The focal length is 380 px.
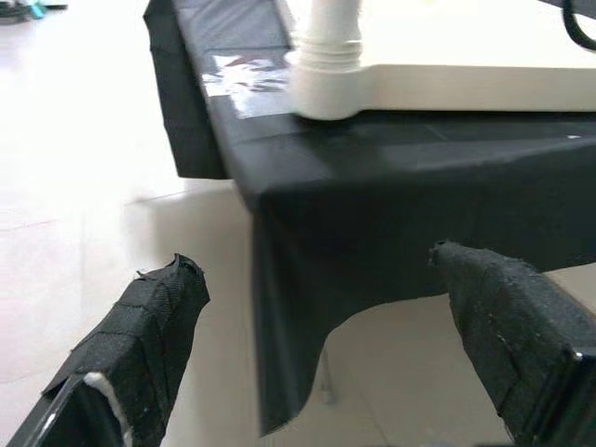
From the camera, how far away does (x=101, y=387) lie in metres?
0.059

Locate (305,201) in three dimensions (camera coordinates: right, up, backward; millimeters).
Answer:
(1, 11, -201)

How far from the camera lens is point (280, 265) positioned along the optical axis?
0.665 feet

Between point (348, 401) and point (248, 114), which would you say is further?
point (348, 401)

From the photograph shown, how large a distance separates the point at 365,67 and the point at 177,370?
21.5 cm

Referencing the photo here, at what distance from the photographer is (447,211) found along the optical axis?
234 mm

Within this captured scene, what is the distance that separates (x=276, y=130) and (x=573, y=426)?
0.216 metres

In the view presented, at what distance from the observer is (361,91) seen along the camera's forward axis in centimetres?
24.8

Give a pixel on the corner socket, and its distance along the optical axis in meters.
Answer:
[325, 78], 0.234 meters

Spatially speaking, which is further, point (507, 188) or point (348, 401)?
point (348, 401)

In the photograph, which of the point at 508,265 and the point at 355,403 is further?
the point at 355,403

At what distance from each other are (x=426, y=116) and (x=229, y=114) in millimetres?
141

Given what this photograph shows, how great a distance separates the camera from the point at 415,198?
22.3 centimetres

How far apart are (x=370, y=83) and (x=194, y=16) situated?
0.300 metres

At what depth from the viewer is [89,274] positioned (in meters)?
1.043

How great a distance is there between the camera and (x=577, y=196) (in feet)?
0.874

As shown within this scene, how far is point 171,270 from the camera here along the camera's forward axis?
0.286ft

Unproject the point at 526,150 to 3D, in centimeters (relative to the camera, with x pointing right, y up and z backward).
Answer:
(14.5, 4.7, -24.5)
